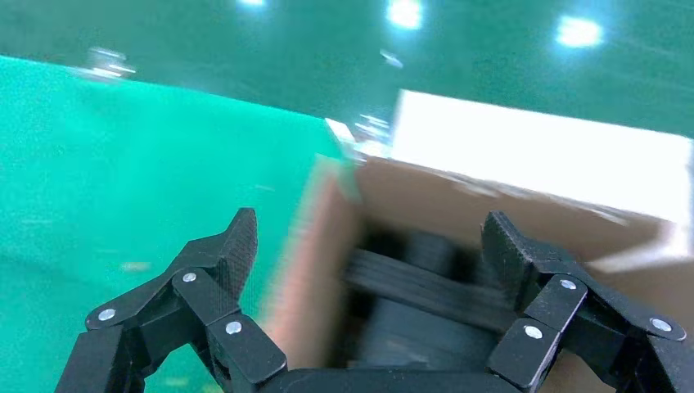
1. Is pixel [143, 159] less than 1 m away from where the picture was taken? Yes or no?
Yes.
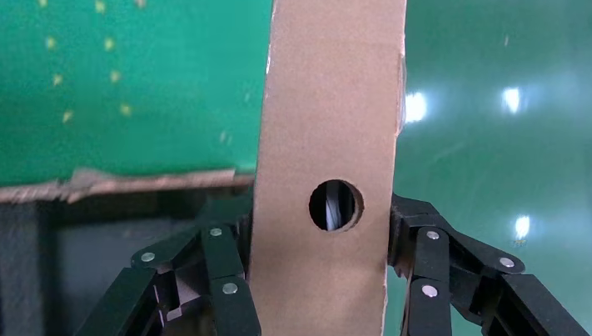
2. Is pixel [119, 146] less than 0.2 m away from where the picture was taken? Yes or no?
No.
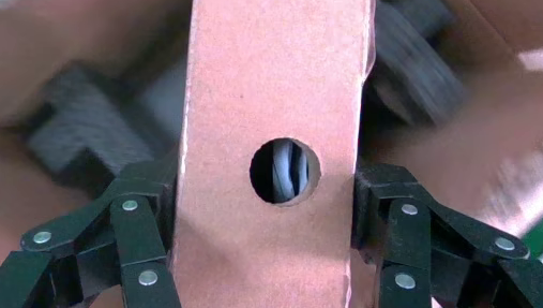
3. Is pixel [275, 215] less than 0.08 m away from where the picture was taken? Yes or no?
No.
